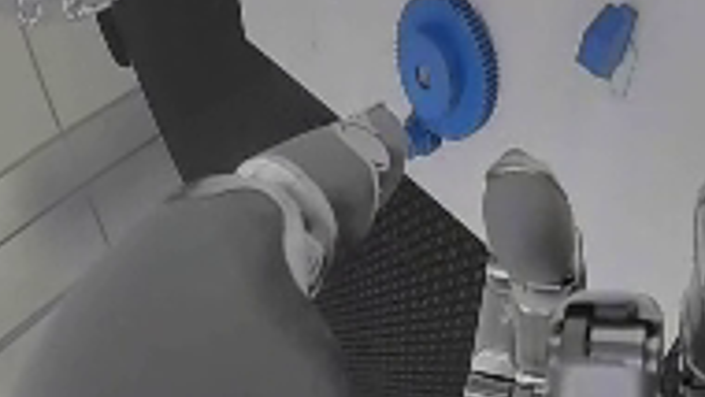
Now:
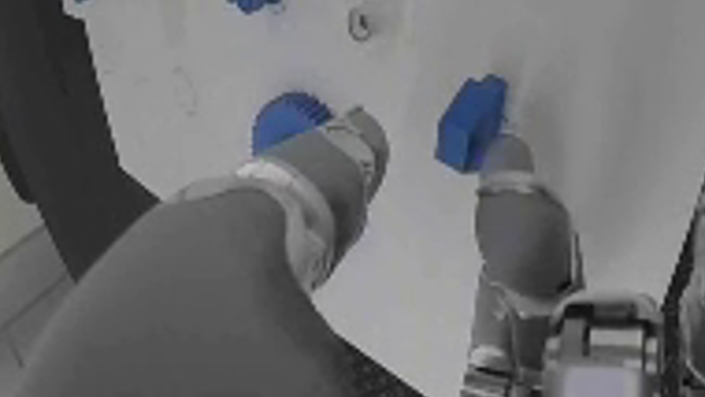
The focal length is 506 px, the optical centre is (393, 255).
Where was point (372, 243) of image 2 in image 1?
[499, 130]
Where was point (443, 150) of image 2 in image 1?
[583, 56]
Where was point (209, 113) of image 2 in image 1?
out of view
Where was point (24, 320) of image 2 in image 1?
[104, 182]
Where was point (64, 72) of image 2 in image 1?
out of view
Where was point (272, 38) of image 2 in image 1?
out of view
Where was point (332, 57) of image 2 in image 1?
out of view
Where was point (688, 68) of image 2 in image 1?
out of view
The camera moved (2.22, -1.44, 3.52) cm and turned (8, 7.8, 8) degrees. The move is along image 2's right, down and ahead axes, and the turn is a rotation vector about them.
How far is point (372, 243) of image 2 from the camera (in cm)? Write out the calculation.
Same point in image 1: (499, 130)
Lens distortion: too large to triangulate
Depth by eye ≈ 21.3 cm
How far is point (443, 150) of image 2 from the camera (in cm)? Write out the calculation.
Same point in image 1: (583, 56)
Lens distortion: too large to triangulate
Depth by eye ≈ 13.5 cm
